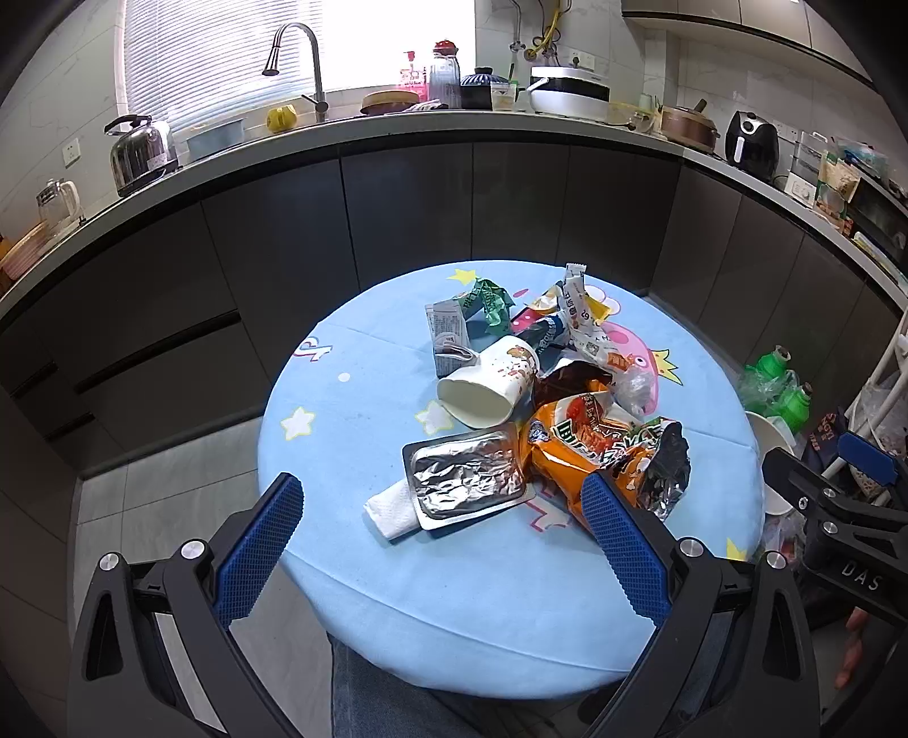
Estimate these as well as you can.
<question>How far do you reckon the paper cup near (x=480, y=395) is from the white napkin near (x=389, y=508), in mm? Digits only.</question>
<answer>116</answer>
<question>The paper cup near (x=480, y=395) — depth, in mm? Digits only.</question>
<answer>285</answer>
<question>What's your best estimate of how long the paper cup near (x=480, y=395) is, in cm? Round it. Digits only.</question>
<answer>9</answer>
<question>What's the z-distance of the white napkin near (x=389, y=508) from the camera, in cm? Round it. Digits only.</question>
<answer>25</answer>
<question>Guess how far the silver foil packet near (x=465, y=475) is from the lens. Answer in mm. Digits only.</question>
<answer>260</answer>
